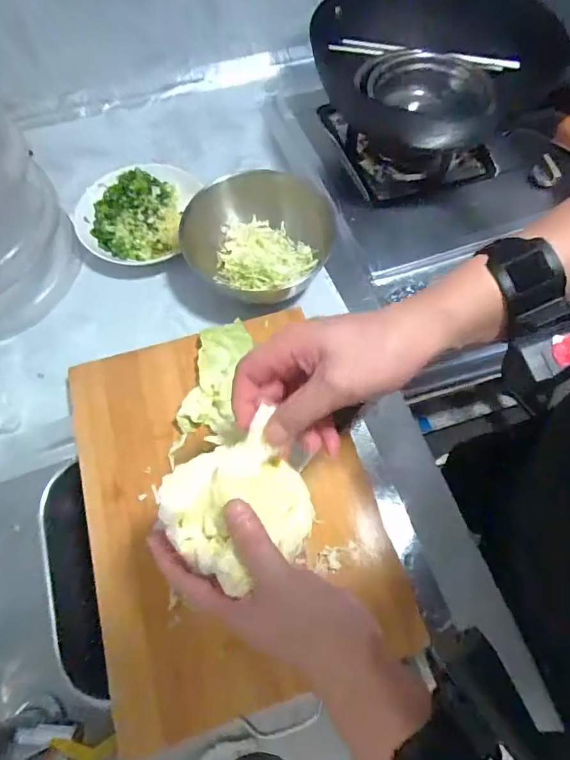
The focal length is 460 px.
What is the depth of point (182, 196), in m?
0.608
